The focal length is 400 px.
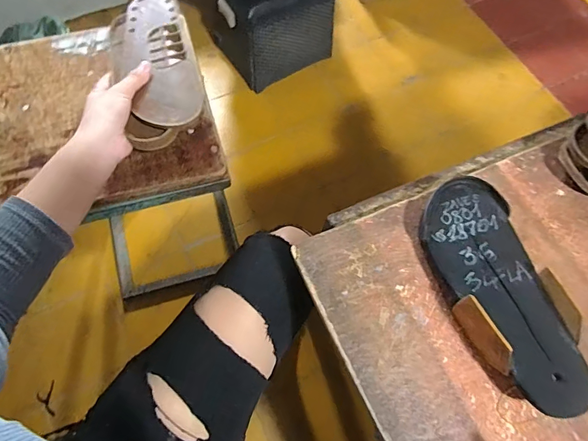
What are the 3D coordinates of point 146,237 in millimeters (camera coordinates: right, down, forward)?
(-383, 43, 1025)

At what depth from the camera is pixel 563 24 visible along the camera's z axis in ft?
4.718

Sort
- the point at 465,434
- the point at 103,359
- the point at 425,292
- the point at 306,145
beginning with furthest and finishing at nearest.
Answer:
the point at 306,145
the point at 103,359
the point at 425,292
the point at 465,434

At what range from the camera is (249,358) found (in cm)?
50.8

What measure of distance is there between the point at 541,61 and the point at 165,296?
143.2 centimetres

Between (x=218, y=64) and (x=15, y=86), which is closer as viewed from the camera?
(x=15, y=86)

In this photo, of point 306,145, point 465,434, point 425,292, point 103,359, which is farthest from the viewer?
point 306,145

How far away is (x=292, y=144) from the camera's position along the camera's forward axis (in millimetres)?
1167

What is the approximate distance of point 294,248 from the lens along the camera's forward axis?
1.514 ft

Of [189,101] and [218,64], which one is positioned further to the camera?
[218,64]

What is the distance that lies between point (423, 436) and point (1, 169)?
22.93 inches

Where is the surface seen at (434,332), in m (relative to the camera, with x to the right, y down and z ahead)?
(0.143, 0.115, 0.428)

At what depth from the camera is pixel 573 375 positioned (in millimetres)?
382

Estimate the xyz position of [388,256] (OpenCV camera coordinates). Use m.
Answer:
(0.105, 0.040, 0.459)

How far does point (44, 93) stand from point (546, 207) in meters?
0.679

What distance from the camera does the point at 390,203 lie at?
49.6 cm

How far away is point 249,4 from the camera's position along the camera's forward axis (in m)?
1.016

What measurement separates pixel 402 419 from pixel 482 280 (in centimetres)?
15.7

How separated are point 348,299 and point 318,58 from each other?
100.6 centimetres

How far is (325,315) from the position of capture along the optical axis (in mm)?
432

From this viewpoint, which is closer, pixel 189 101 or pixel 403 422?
pixel 403 422

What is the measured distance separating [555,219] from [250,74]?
35.77 inches

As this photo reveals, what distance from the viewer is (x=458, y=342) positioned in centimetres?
42.5
